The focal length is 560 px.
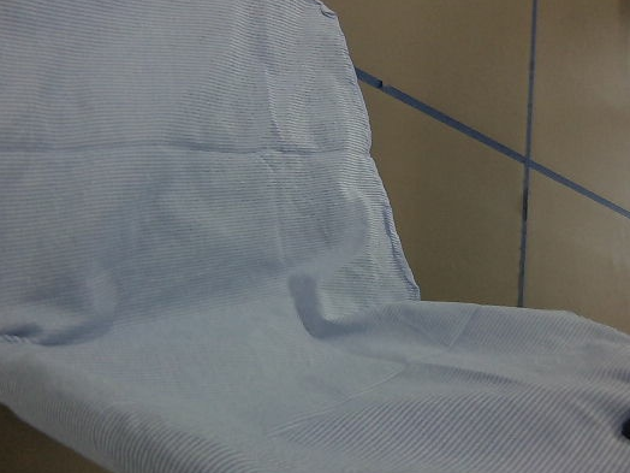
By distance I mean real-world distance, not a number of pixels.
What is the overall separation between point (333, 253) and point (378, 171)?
0.10 m

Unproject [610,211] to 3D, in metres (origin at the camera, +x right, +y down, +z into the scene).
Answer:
(0.446, -0.038, 0.855)

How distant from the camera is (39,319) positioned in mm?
329

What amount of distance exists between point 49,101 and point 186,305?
15.9 centimetres

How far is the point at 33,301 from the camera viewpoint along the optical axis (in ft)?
1.08

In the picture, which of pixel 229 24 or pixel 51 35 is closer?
pixel 51 35

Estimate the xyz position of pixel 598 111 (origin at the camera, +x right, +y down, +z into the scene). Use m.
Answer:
(0.426, -0.188, 0.856)

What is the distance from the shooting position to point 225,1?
44.0cm

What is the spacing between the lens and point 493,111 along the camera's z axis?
675 mm

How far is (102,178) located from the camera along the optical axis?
36.9cm

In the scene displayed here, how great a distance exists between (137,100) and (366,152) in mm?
217

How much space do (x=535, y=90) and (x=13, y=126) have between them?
631 millimetres

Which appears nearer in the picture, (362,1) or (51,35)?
(51,35)

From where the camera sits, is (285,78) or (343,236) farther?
(343,236)

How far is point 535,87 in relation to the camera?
743mm

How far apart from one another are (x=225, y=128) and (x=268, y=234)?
0.291 feet

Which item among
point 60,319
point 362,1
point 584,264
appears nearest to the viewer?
point 60,319

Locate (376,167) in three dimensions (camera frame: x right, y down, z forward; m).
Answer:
(0.059, -0.065, 0.540)

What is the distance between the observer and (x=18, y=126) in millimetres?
340

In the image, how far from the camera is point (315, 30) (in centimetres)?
49.4

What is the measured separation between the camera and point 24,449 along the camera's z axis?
0.33m

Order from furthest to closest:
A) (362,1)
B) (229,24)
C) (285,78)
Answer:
(362,1) > (285,78) > (229,24)

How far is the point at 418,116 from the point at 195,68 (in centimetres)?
25.6
